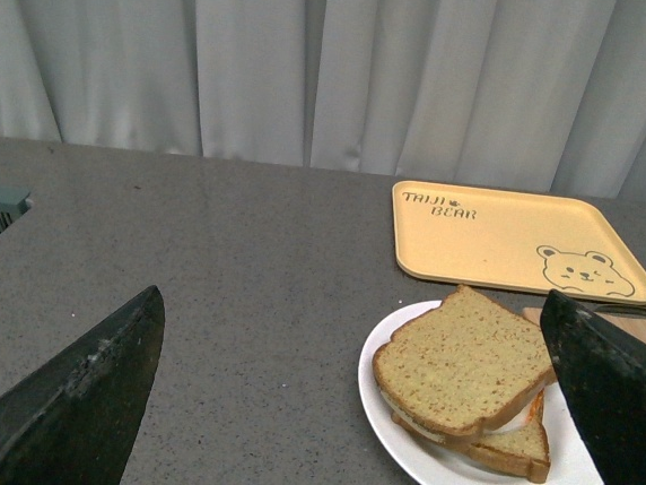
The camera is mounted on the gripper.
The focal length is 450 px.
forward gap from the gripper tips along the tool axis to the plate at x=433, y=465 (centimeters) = 11.3
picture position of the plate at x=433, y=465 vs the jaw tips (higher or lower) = lower
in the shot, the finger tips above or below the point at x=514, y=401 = above
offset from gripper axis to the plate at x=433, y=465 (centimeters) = 8.1 right, 24.9 down
